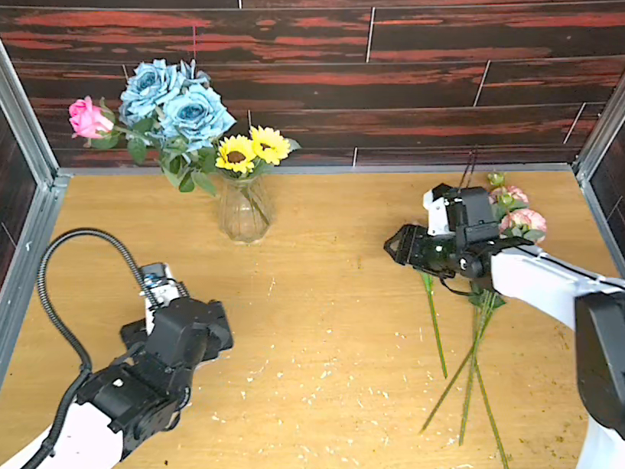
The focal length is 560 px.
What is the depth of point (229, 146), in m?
0.957
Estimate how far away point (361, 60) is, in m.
1.027
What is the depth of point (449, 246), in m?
0.841
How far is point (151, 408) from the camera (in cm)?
57.2
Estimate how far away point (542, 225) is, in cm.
101.5
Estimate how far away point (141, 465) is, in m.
0.844
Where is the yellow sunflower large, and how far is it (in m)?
(235, 153), 0.964 m
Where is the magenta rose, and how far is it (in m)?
(88, 120), 0.744 m
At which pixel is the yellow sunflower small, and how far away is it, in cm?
(271, 144), 96.2 cm
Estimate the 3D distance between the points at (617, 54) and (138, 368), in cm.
100.9
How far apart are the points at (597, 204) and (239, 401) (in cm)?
88.1
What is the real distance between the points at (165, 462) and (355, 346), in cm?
35.6
